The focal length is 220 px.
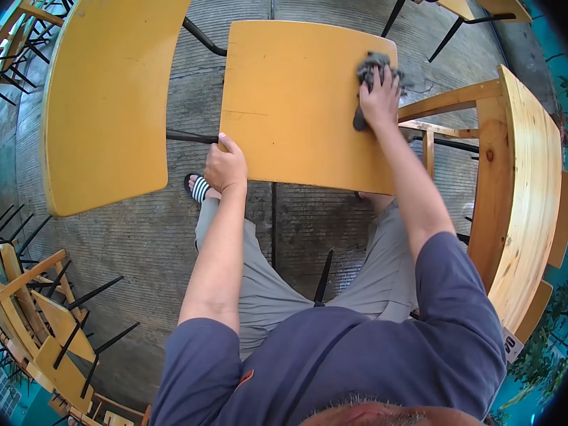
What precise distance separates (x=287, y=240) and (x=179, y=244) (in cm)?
50.9

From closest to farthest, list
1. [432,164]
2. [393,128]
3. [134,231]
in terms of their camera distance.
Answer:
[393,128]
[432,164]
[134,231]

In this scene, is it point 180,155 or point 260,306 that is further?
point 180,155

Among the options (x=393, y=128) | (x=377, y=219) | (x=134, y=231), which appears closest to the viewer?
(x=393, y=128)

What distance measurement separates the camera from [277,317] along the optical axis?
1.413 ft

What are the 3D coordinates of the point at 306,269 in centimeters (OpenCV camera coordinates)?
(11.1, 27.2, 102.1)

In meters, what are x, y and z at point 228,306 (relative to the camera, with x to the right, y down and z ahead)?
(-0.081, 0.138, 0.294)

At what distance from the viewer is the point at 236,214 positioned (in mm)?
384

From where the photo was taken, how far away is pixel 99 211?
84.9 centimetres

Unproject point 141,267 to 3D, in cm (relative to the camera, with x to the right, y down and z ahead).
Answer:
(-76.6, 29.8, 97.4)

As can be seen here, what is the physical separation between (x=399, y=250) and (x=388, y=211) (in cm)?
15.2

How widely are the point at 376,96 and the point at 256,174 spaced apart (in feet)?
1.083

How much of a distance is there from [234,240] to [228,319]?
0.132 m

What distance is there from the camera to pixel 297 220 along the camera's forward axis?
0.959 metres

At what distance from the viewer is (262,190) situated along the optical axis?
35.60 inches

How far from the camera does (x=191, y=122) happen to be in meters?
0.809

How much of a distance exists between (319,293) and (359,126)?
1.846 ft

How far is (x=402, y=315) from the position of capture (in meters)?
0.412

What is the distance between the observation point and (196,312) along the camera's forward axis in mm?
255

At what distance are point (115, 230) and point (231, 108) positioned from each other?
0.979m

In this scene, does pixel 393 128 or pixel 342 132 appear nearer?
pixel 393 128

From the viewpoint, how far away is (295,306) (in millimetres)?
459

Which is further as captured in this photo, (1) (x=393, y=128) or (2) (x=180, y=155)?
(2) (x=180, y=155)
